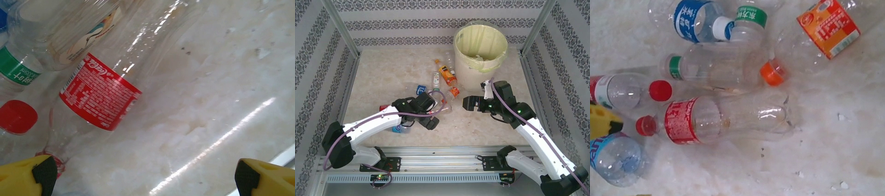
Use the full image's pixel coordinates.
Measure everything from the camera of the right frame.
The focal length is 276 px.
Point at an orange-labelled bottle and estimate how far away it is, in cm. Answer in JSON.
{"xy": [830, 25], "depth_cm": 27.2}
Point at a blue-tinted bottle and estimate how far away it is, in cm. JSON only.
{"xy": [616, 158], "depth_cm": 40.0}
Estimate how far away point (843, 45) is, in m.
0.289
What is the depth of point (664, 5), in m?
0.406
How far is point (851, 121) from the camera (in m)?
0.294
